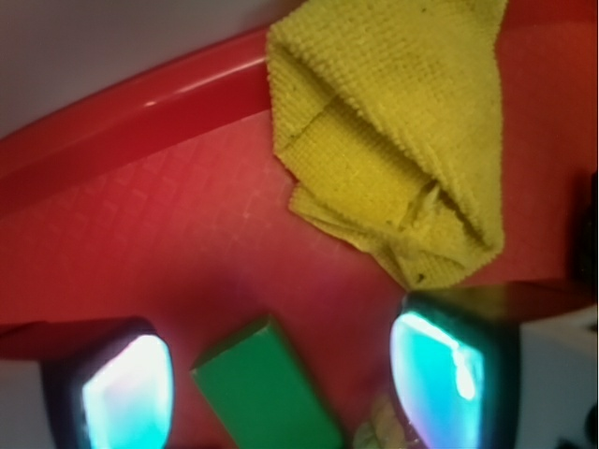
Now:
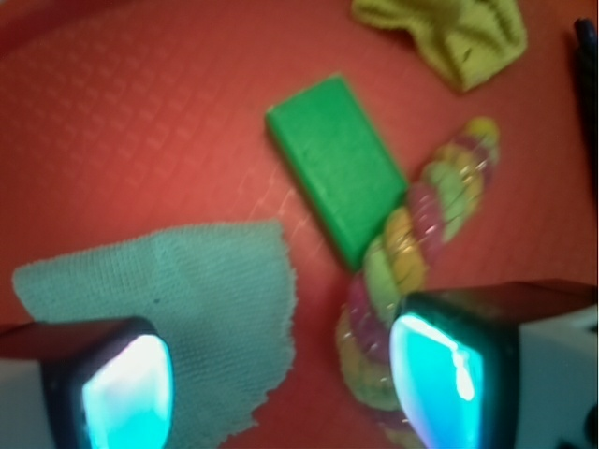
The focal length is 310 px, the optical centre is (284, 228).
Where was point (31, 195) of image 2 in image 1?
out of view
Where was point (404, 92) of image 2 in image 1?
[352, 300]
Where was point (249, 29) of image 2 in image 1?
[176, 236]
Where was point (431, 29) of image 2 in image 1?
[380, 244]
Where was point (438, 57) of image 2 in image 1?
[390, 265]
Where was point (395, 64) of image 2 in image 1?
[341, 267]
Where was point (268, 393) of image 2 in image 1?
out of view
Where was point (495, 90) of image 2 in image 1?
[459, 284]
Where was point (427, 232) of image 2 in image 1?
out of view
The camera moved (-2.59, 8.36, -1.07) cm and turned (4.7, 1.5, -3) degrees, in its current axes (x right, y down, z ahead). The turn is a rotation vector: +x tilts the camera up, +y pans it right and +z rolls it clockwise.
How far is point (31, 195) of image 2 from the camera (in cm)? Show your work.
In image 1: out of view, so can't triangulate
Depth by eye ≈ 10.8 cm
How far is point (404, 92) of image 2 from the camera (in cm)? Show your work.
In image 1: (352, 300)
Lens distortion: small
Corrected for the turn = (352, 300) rotated by (-4.7, -1.5, 3) degrees = (340, 330)
Shift in y = 330 - 92 = 238 px
Pixels from centre = 330 - 228 = 102 px
Depth = (focal length · move down - pixels from centre · move ahead) / shift = (310 · 8.36 - 102 · (-1.07)) / 238 = (2591.6 - (-109.14)) / 238 = 2700.74 / 238 = 11.3 cm
